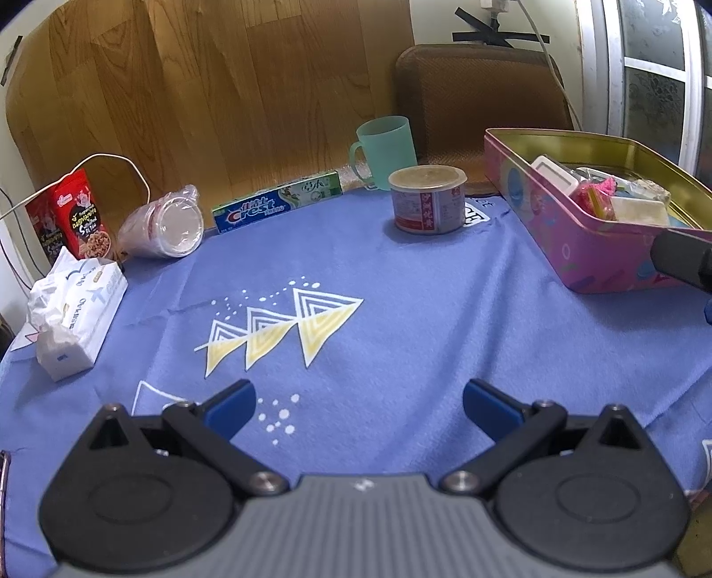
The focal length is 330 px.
- width of the round can at 428,197 in scene (inches): 3.1
- less depth (the blue cloth at 473,302 vs the Crest toothpaste box at 307,191): blue cloth
